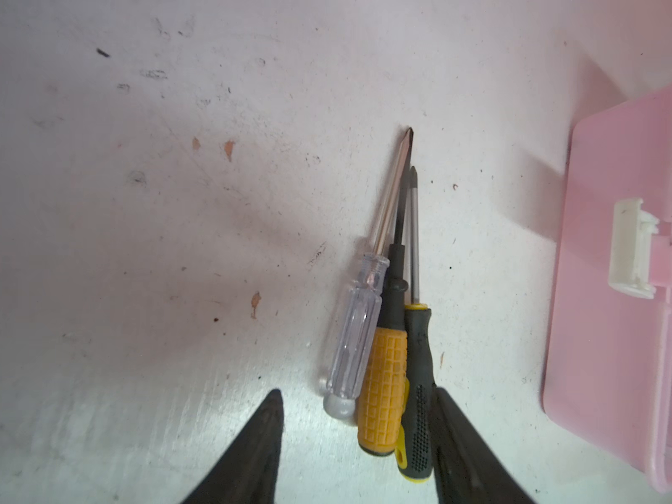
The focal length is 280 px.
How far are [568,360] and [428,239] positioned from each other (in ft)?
0.516

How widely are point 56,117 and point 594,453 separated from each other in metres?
0.452

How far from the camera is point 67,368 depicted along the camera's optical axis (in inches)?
4.11

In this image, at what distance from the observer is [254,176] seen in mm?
129

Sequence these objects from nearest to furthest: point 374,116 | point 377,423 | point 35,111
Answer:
1. point 35,111
2. point 377,423
3. point 374,116

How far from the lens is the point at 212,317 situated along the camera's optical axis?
4.84 inches

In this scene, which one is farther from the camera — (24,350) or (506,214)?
(506,214)

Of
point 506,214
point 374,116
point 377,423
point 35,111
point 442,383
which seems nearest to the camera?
point 35,111

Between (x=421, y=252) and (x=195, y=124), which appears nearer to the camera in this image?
(x=195, y=124)

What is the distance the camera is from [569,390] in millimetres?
207

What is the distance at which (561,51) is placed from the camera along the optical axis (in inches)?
9.31

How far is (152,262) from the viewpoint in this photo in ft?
0.374

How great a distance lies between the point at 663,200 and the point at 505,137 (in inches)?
4.22

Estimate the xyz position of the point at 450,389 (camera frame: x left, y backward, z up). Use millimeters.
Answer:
(-75, -182, -84)

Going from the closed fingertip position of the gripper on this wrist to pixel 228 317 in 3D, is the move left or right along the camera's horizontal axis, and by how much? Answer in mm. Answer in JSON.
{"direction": "left", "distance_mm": 52}

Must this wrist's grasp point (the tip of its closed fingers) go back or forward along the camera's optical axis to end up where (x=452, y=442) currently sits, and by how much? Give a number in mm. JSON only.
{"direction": "back", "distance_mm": 23}

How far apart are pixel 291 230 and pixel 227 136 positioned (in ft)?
0.154

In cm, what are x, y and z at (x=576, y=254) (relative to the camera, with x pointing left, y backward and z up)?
(-19.8, -21.9, -0.2)

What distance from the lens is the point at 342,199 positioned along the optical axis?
147 mm

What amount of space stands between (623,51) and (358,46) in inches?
14.13

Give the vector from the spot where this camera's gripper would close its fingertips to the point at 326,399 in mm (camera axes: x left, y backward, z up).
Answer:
(10, -40, -16)

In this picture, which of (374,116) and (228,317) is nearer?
(228,317)

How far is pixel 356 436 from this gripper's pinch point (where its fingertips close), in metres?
0.073

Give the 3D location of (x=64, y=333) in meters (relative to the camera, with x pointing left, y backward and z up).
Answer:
(0.093, -0.104, -0.026)

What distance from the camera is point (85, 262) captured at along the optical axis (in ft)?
0.348

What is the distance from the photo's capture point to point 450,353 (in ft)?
0.595

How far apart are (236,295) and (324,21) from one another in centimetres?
13.4
